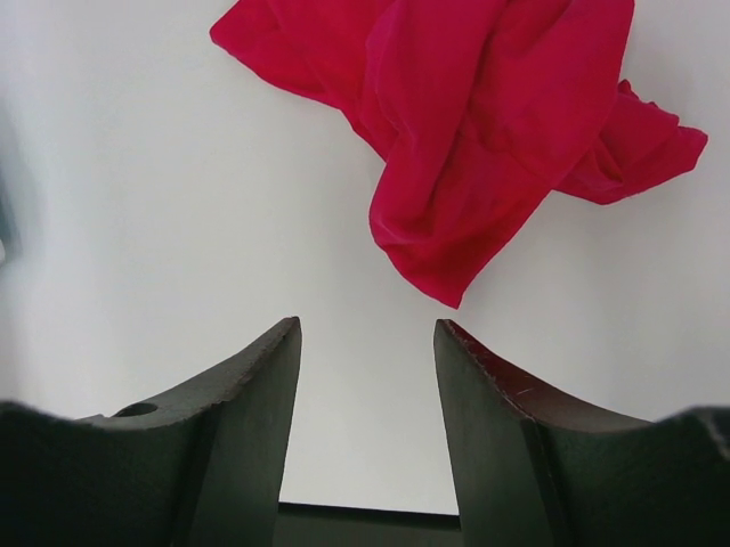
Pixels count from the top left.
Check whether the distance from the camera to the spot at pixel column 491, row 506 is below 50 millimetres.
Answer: no
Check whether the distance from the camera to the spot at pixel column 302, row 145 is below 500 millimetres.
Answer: yes
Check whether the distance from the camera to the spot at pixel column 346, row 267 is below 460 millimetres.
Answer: yes
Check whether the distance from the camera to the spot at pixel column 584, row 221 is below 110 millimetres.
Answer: no
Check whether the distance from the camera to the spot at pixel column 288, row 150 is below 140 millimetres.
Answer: no
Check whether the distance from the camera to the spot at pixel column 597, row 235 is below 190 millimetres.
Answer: no
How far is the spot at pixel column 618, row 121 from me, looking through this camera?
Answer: around 215 millimetres
